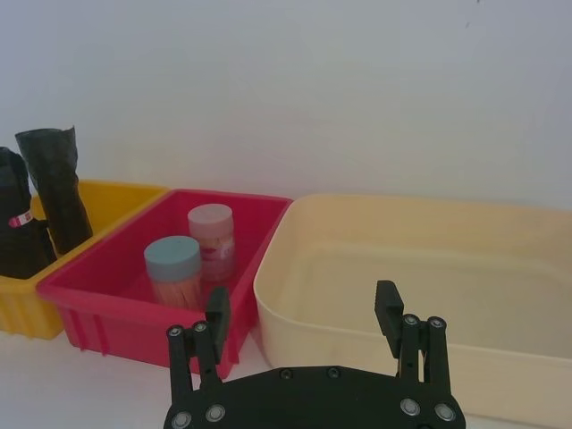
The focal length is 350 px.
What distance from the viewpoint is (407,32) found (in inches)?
15.68

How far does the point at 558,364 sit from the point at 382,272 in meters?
0.216

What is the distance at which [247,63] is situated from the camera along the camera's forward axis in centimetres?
47.2

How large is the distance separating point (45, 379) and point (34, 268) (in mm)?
119

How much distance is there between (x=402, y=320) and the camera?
0.481ft

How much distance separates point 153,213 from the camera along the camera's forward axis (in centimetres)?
45.1

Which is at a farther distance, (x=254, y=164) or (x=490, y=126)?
(x=254, y=164)

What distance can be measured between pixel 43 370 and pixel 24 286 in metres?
0.081

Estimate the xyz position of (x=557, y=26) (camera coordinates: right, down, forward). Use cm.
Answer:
(27.5, -19.2, 35.6)

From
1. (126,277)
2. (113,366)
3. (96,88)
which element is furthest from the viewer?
(96,88)

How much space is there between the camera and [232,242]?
16.16 inches

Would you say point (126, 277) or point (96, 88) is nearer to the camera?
point (126, 277)

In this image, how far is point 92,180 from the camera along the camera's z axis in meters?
0.543

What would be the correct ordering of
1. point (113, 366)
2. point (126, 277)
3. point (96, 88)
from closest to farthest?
point (113, 366)
point (126, 277)
point (96, 88)

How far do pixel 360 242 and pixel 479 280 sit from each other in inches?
5.77

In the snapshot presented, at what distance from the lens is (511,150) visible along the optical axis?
16.78 inches

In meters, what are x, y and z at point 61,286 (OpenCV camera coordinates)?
(-0.206, 0.066, 0.317)

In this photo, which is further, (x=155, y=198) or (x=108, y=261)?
(x=155, y=198)

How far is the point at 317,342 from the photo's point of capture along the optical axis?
24.9 centimetres

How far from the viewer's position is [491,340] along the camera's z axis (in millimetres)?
339

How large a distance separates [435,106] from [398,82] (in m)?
0.055

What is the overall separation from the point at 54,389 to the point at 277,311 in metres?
0.208

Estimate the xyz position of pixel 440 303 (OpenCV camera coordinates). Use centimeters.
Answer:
(16.6, 9.7, 38.0)
